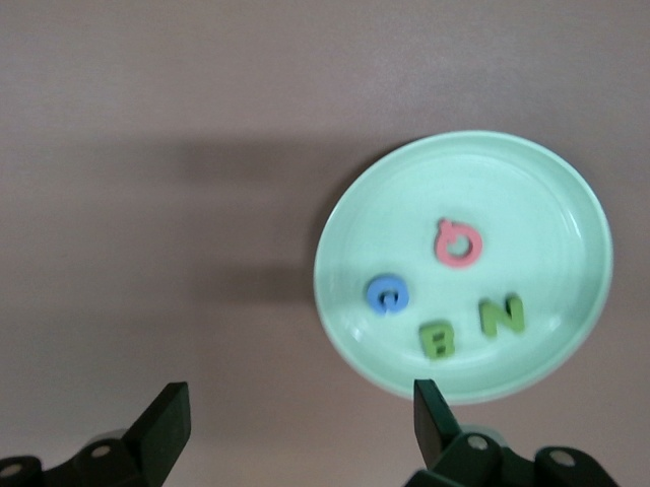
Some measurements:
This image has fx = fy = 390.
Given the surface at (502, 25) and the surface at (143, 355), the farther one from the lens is the surface at (143, 355).
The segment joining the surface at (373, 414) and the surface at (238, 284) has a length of 6.3in.
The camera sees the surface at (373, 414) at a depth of 13.1in.
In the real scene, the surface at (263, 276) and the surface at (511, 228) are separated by 7.2in, point to point.
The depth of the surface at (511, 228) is 10.8in.
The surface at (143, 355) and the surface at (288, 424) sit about 5.4in from each other.
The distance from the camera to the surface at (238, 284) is 12.0in.
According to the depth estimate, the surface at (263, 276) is 11.8in from the camera.
